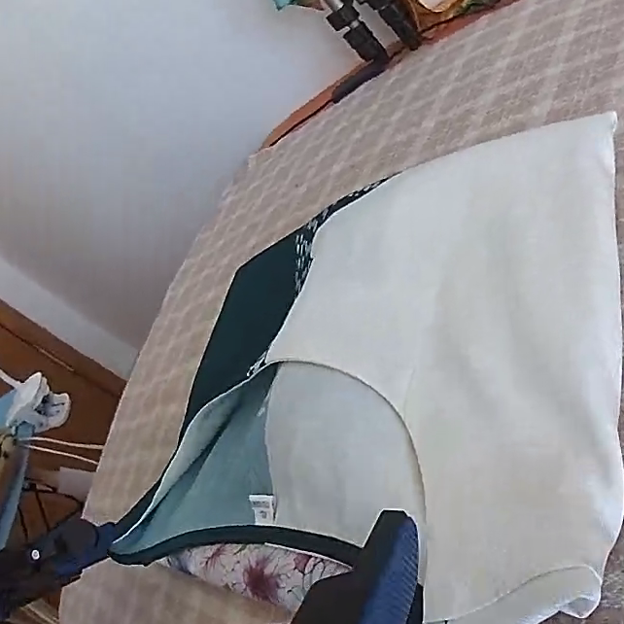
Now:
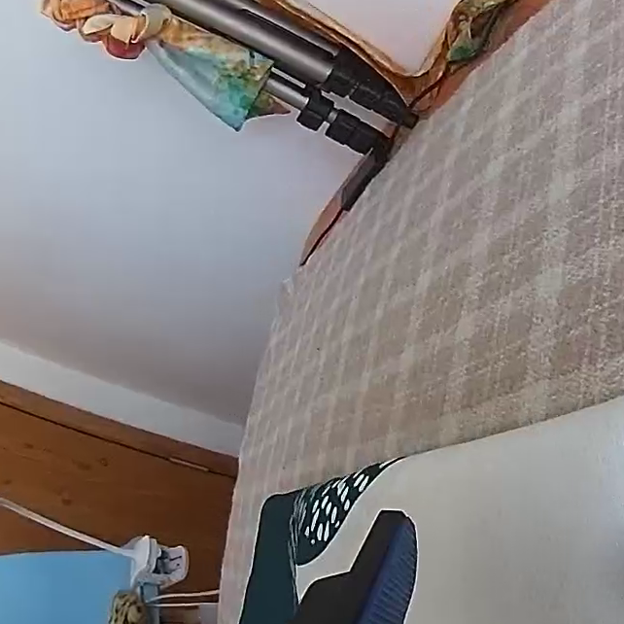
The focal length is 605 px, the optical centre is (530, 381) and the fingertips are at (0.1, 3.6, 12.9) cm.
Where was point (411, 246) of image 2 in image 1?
[397, 146]
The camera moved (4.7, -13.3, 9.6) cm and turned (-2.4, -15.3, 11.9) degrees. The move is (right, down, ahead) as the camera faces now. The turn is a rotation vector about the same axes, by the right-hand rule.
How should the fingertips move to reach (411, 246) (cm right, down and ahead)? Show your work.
In image 1: (397, 146)
Lens distortion: too large to triangulate
Depth ≈ 30.9 cm
Right of the camera ≈ -6.3 cm
Down from the camera ≈ -7.1 cm
From the fingertips = (right, down, depth) - fingertips = (-6.3, -7.1, 30.9) - (0.1, 3.6, 12.9) = (-6.4, -10.7, 18.0) cm
Between the fingers? no
